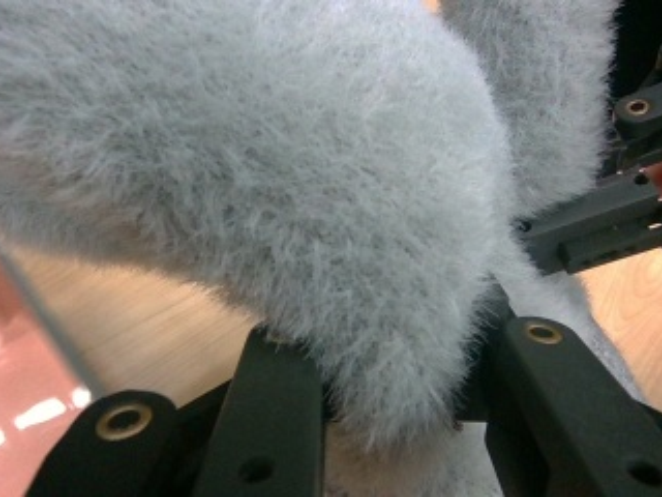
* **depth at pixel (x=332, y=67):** 73 mm
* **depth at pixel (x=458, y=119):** 79 mm
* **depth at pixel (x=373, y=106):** 74 mm
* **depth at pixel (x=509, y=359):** 68 mm
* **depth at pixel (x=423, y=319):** 73 mm
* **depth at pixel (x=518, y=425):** 65 mm
